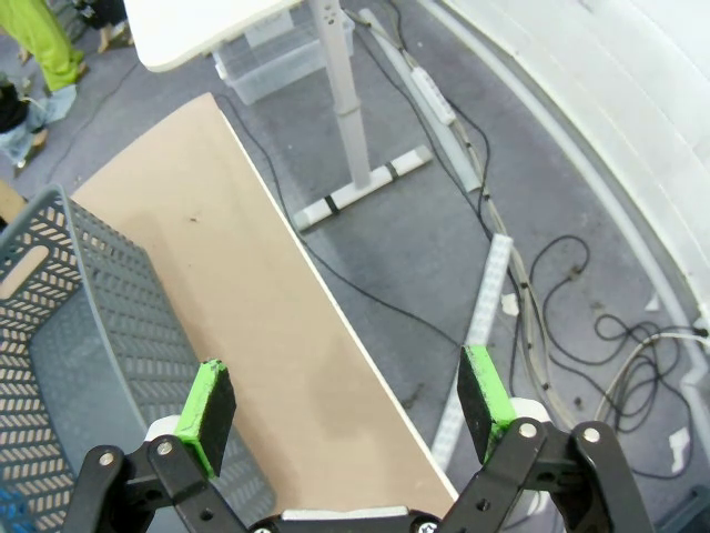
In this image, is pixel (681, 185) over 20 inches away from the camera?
yes

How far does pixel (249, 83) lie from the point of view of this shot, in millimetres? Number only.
1350

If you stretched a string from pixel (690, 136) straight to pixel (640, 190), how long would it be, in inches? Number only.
13.3

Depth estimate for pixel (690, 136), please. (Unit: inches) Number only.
29.7

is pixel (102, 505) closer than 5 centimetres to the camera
no

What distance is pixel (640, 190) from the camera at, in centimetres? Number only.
107.6

